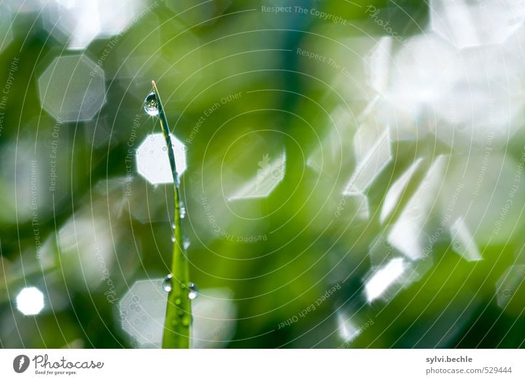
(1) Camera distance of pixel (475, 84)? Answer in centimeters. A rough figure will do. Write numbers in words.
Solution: Seven centimetres
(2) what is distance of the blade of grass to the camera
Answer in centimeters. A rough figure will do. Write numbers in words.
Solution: Seven centimetres
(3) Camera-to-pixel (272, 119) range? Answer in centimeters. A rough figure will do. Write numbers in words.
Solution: Seven centimetres
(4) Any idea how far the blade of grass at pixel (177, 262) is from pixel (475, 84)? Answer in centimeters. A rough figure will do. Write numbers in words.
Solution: Four centimetres
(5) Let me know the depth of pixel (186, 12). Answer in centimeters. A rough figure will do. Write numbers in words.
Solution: Seven centimetres
